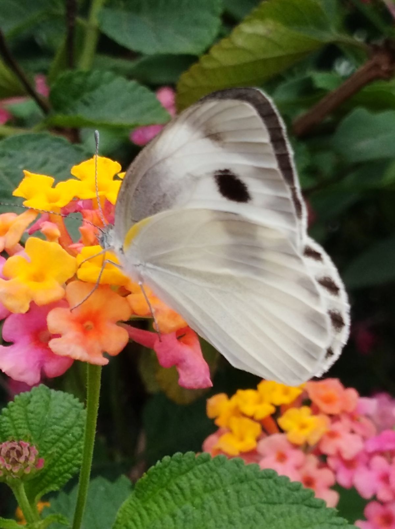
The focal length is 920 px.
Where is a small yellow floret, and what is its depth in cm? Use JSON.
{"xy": [303, 425], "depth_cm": 12.2}
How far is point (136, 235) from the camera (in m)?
0.107
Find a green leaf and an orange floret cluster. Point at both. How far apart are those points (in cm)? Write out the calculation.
Green leaf: at (102, 101), depth ≈ 13.9 cm
Orange floret cluster: at (294, 432), depth ≈ 12.0 cm
Difference in the image plane ≈ 5.4 cm
Depth difference = 13.9 - 12.0 = 1.9 cm
Distance = √(difference in the image plane² + depth difference²) = √(5.4² + 1.9²) = 5.7 cm
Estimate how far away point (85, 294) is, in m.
0.097
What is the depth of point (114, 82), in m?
0.138
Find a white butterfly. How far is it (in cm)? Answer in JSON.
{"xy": [233, 238], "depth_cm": 10.9}
